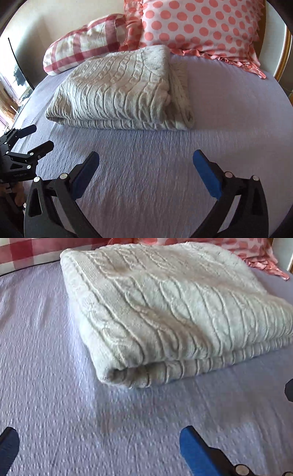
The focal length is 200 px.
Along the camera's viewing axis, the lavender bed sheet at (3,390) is 124 mm out.
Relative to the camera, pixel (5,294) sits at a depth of 208 mm.
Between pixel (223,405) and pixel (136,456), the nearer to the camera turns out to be pixel (136,456).
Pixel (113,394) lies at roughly 143 mm from the camera.
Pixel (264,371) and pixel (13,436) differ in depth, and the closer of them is pixel (13,436).
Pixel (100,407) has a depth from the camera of 134 mm.
